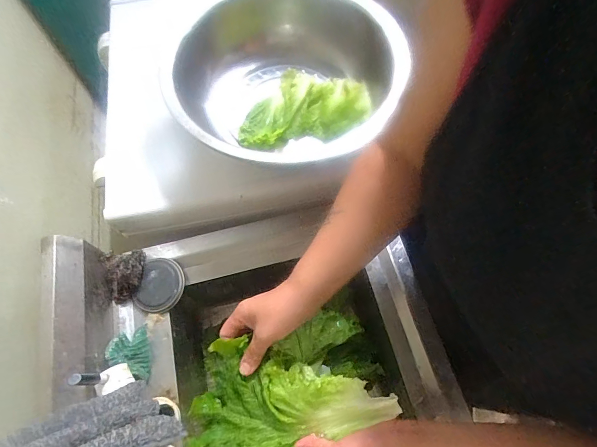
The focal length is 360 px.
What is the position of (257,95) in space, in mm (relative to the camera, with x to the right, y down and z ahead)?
(-79, -246, 689)

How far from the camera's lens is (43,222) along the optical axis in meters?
0.643

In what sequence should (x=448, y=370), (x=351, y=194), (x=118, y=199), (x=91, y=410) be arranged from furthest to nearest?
(x=118, y=199) → (x=448, y=370) → (x=351, y=194) → (x=91, y=410)

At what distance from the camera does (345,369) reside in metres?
0.665

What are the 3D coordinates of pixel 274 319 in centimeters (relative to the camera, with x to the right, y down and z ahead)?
(-2.7, 11.2, 41.9)

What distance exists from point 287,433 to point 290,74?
0.558 metres

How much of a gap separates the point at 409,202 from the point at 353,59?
1.272 feet

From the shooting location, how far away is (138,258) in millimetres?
569

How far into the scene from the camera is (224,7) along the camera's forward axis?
61.3 centimetres

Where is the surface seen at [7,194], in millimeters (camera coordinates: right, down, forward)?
(-471, -48, 575)

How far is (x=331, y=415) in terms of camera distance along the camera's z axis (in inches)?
16.52

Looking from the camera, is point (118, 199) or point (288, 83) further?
point (288, 83)

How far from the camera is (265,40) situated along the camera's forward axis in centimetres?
64.7

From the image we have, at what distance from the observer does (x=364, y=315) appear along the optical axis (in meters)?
0.659

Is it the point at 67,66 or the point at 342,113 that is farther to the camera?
the point at 67,66

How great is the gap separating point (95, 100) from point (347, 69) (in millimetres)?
717

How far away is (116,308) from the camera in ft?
1.848

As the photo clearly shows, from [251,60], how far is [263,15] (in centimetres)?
7.6

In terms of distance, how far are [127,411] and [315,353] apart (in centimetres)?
39.7

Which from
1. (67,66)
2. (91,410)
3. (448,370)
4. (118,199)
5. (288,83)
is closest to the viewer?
(91,410)

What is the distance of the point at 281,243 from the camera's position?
605mm

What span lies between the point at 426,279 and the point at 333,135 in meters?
0.278

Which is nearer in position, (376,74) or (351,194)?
(351,194)
